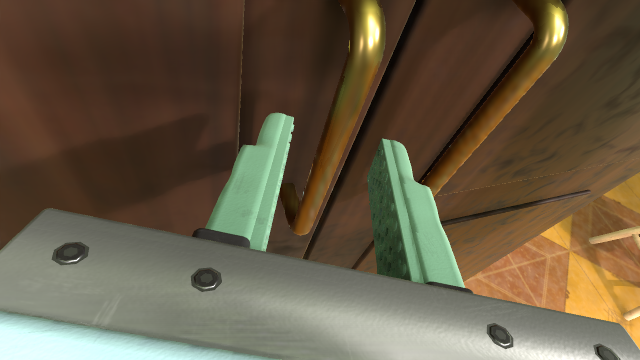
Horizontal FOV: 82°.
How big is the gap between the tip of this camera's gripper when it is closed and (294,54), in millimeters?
46

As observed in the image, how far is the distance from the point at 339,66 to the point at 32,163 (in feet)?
0.47

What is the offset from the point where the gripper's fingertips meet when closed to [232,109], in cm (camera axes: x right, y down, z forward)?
(-4.5, -1.9, 1.8)

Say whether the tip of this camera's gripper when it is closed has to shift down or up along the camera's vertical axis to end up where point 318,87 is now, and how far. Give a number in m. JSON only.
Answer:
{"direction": "up", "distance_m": 0.033}

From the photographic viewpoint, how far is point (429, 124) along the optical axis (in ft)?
0.80

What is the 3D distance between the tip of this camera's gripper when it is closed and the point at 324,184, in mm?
35

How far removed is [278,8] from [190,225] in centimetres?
16.1

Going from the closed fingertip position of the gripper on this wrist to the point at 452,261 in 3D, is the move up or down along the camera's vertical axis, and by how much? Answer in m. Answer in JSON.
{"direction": "down", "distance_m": 0.034}

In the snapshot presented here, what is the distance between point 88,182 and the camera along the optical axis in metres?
0.18

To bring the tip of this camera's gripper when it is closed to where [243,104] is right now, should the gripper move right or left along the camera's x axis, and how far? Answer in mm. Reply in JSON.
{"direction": "left", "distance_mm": 42}

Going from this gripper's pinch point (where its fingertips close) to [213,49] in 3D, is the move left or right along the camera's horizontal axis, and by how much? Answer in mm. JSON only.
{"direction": "left", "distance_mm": 46}

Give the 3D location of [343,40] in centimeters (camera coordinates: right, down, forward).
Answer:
(1.0, -6.2, 16.4)

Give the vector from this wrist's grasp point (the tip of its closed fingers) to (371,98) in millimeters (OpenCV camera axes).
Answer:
(23, -32, 52)

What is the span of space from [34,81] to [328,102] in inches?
4.87

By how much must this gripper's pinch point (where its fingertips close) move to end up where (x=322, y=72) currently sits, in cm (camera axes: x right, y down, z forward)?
(-0.4, -3.8, 2.4)

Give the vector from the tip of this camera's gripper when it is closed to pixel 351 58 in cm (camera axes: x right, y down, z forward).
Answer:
(0.6, -2.8, -2.8)

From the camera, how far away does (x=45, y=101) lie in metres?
0.14

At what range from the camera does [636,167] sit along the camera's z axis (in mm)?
492

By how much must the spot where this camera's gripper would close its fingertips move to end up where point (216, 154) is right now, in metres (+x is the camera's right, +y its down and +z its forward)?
(-0.059, 0.000, 0.042)

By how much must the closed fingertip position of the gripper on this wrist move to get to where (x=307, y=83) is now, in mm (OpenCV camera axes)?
(-11, -34, 27)
